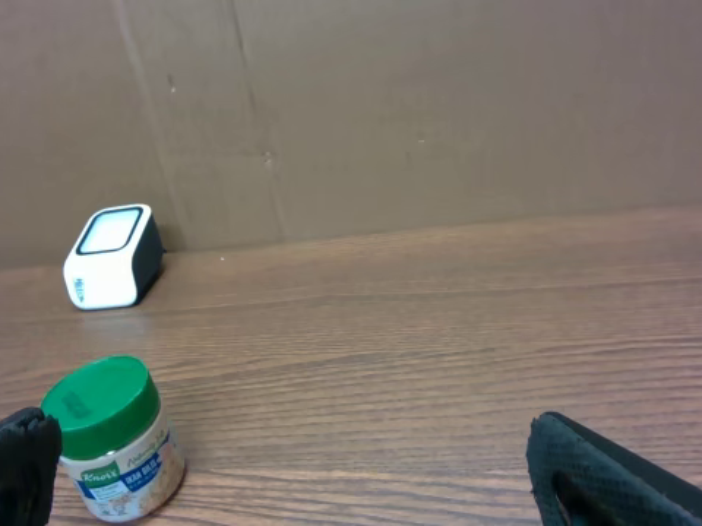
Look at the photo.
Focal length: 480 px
Which horizontal and vertical shift centers the end effector on the jar at [120, 453]? Before approaching the jar at [120, 453], the arm must first move 0.106 metres to the left and 0.143 metres down.
In the approach direction, what's the distance between the fingertips and the green lid at [104, 402]? Looking down the gripper's axis, the fingertips are behind the green lid at [104, 402] by 0.146 metres.
how far left-right is the green lid at [104, 402] relative to the hand The TCP must translate sideways to align with the green lid at [104, 402], by 0.118 metres to the left.
Estimate how much forward motion is left before the fingertips come level with the jar at [120, 453]. The jar at [120, 453] lies ahead of the gripper tips, along the gripper axis, by 0.129 metres.
